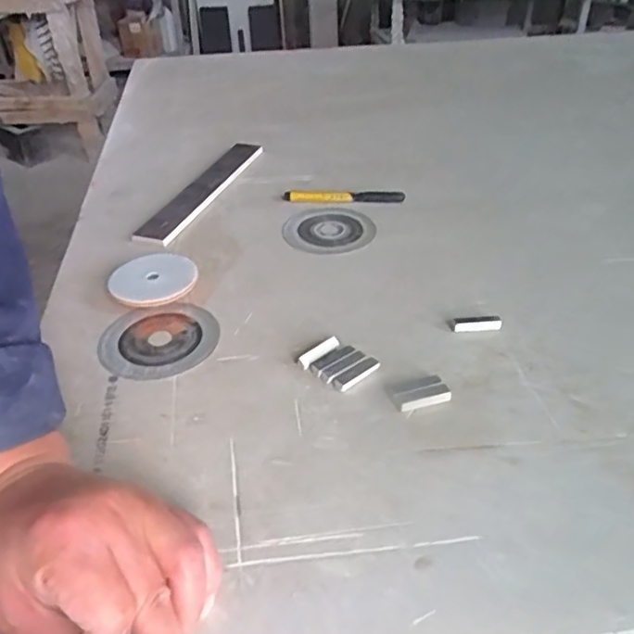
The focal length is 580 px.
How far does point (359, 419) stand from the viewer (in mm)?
408

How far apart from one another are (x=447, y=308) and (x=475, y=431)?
0.469ft

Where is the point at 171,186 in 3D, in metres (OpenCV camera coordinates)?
(-0.178, -0.160, 0.716)

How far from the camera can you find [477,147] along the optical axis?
1.132 m

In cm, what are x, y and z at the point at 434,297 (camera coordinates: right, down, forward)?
(10.7, -1.7, 53.0)

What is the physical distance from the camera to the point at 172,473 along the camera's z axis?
0.379 meters

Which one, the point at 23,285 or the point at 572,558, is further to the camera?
the point at 23,285

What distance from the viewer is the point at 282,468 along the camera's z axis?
1.255 ft

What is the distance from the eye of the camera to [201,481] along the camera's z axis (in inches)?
14.72

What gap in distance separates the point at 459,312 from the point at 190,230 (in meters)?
0.310

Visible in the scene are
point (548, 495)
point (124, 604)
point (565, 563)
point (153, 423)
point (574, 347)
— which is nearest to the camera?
point (124, 604)

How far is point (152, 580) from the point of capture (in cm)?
27.6

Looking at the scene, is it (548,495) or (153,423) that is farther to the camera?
(153,423)

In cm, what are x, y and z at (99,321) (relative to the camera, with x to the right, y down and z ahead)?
(-19.0, 0.4, 50.9)

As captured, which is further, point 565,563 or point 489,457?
point 489,457

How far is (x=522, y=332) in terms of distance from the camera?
0.486 meters

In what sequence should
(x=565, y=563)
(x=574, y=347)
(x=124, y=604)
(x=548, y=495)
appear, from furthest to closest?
(x=574, y=347)
(x=548, y=495)
(x=565, y=563)
(x=124, y=604)

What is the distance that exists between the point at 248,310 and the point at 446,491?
0.792 ft

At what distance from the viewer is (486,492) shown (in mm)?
360

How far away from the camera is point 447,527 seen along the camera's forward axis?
342 mm

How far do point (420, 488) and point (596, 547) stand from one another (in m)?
0.101

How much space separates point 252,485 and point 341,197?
1.284 feet

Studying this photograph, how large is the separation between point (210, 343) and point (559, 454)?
27.9 centimetres
